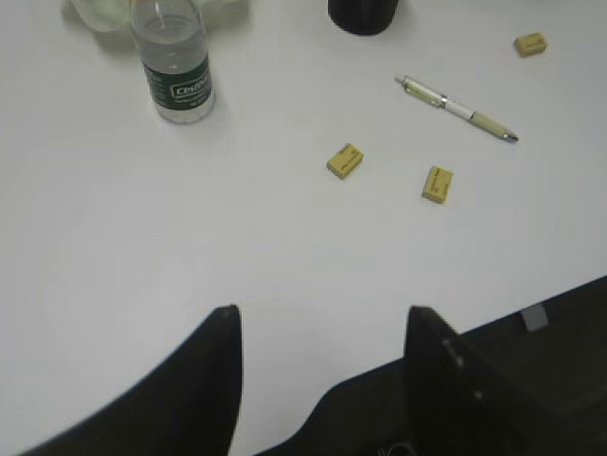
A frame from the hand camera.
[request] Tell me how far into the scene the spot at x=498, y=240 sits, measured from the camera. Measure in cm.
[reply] 47.8 centimetres
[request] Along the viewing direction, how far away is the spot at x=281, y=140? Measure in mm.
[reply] 496 millimetres
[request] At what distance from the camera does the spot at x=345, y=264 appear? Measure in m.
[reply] 0.453 metres
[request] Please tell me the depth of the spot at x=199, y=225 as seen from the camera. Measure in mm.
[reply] 453 millimetres
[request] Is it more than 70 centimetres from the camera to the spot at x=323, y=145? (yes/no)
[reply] no
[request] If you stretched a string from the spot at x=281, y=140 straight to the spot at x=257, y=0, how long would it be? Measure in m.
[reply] 0.184 metres
